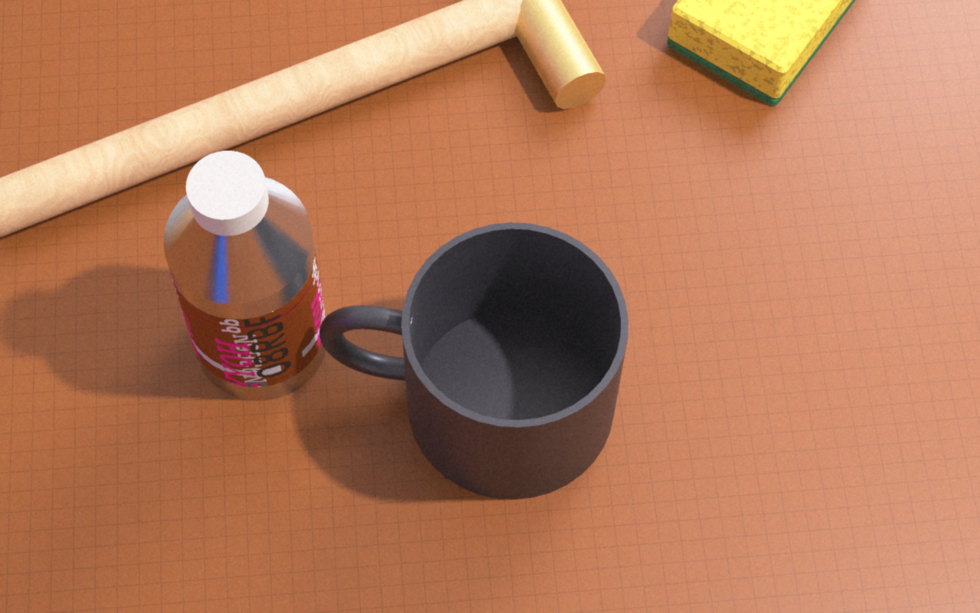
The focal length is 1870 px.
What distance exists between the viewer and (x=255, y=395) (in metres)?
0.817

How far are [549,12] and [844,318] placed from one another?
0.199 metres

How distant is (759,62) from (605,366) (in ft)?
0.548

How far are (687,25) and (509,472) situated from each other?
24.3 cm

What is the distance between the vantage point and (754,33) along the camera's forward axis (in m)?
0.873

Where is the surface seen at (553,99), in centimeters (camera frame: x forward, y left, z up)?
(87.8, -3.0, 9.7)

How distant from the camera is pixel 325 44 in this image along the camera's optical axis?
2.971ft

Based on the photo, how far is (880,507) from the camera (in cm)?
80.4

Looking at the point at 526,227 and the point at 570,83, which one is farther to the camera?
the point at 570,83

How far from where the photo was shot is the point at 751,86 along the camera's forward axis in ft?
2.922

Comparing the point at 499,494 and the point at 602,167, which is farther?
the point at 602,167

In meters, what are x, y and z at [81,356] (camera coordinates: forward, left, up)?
(0.831, 0.181, -0.022)

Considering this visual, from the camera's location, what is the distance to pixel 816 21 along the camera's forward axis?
34.51 inches

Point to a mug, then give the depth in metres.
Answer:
[502,357], 0.828 metres

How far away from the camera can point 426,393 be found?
2.441 feet

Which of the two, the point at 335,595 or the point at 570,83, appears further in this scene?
the point at 570,83

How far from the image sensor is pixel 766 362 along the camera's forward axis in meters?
0.833

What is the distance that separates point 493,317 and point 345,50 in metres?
0.147
